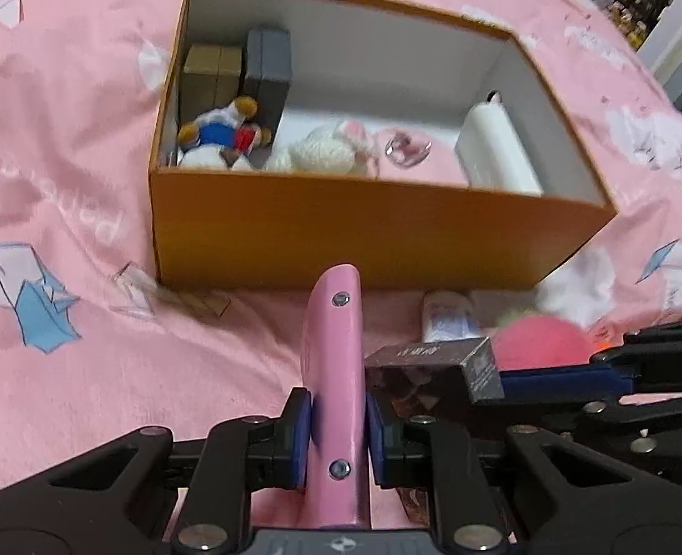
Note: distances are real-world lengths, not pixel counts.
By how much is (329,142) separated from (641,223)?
0.298m

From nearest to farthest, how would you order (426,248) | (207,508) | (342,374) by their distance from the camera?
(207,508), (342,374), (426,248)

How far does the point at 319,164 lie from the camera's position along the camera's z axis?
28.3cm

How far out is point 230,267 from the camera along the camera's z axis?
28.3cm

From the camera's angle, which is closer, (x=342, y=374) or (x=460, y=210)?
(x=342, y=374)

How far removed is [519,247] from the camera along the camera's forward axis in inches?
12.31

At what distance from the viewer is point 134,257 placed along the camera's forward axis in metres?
0.283

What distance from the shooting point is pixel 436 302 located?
13.67 inches

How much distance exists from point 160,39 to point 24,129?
0.158 metres

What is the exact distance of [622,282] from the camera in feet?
1.180

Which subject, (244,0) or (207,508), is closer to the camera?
(207,508)

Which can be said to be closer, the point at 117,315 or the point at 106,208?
the point at 117,315

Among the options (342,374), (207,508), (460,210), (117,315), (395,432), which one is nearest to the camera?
(207,508)

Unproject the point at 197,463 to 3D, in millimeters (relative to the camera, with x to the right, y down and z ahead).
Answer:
(-28, 36, 82)

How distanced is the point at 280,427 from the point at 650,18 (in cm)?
499.1

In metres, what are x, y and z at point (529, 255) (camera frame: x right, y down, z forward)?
(0.139, -0.017, 0.324)

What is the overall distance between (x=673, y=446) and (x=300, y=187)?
19.6cm

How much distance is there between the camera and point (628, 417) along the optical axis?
0.372 feet

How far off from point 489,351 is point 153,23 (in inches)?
15.46

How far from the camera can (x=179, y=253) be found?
26.3 cm

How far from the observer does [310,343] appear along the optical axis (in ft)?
0.547

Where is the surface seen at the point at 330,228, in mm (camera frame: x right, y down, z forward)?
(-6, -28, 265)

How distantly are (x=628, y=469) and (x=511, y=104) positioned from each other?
399 mm
